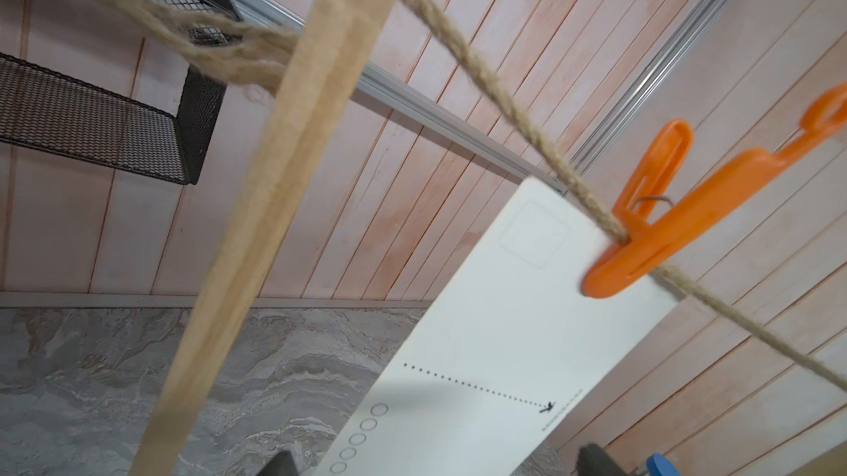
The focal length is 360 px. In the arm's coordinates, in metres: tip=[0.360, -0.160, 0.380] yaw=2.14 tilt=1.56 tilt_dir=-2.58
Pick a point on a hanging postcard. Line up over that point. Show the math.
Hanging postcard: at (489, 351)
Where the gripper would land: below the picture
Offset right in the picture ≈ 0.016 m
Offset up in the picture ≈ 0.040 m
Picture right, in the arm's axes = (cos(yaw), sin(yaw)) = (cos(2.14), sin(2.14)) = (-0.539, 0.842)
Picture up, in the arm's axes = (-sin(yaw), cos(yaw)) = (-0.842, -0.539)
Move = offset right · picture right + offset up · picture up = 0.016 · (-0.539, 0.842) + 0.040 · (-0.842, -0.539) = (-0.042, -0.008) m
Target = tip + move = (0.360, -0.160) + (-0.042, -0.008) = (0.318, -0.168) m
Length of the move = √((-0.042)² + (-0.008)²) = 0.043 m
Lined up before moving (within 0.02 m)? 0.043 ≥ 0.02, so no
